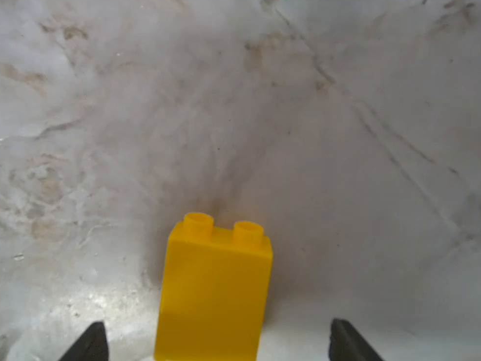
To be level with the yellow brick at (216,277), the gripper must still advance 1 centimeter.
